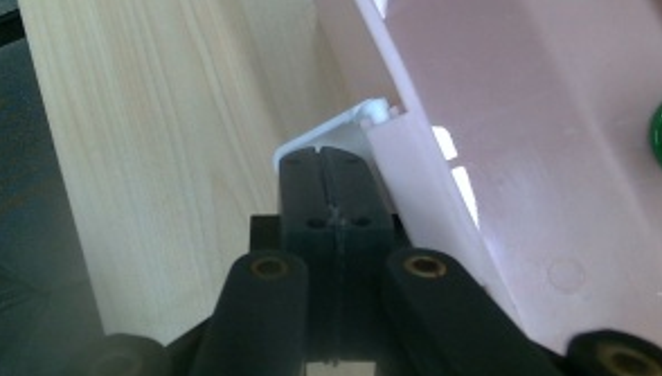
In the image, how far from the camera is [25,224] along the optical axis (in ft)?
0.986

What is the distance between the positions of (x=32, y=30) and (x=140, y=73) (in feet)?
0.203

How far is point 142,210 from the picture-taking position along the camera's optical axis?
0.217 metres

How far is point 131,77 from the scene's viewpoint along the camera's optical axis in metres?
0.218

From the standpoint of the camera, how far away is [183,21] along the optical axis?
21.8 cm

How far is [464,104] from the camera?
0.208 meters

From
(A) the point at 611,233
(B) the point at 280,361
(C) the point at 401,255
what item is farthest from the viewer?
(A) the point at 611,233

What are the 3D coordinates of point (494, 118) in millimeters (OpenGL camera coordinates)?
(66, 29, -208)

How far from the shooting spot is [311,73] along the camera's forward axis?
215 mm

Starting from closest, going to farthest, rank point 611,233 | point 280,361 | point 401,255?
point 280,361, point 401,255, point 611,233

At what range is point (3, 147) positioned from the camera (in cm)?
29.0

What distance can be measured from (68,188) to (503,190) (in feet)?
0.632

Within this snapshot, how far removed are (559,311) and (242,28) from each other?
0.582ft

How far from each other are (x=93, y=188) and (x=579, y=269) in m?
0.210

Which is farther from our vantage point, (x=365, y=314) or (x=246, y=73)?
(x=246, y=73)

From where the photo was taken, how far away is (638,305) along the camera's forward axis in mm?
204

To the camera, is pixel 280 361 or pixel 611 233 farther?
pixel 611 233

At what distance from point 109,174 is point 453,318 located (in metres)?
0.195

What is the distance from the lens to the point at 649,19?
0.206 meters

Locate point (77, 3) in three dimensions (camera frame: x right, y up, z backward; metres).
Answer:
(-0.123, 0.090, -0.220)

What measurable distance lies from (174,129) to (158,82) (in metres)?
0.024

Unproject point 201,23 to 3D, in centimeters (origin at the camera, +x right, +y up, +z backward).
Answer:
(-6.0, 7.6, -21.7)

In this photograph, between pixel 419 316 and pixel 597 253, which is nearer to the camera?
pixel 419 316
